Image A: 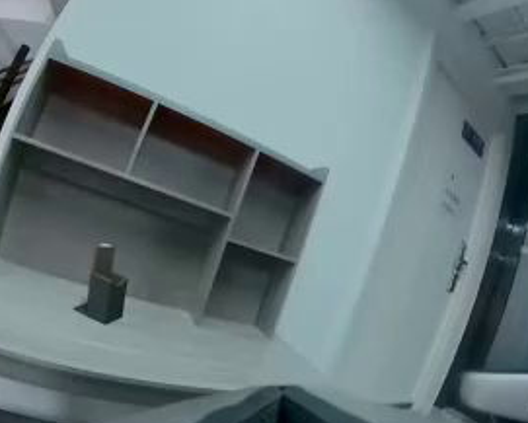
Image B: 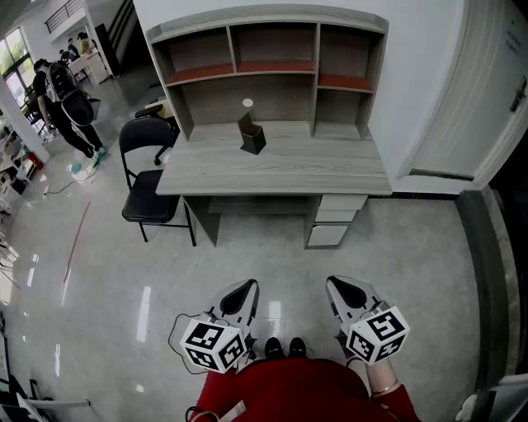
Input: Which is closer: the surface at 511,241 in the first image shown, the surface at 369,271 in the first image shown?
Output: The surface at 369,271 in the first image shown.
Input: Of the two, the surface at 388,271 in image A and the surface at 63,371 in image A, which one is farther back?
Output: The surface at 388,271 in image A.
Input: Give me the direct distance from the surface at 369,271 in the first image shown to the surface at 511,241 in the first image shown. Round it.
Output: 5 feet.
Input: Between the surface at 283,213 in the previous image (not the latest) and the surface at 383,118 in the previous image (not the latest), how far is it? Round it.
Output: 2 feet.
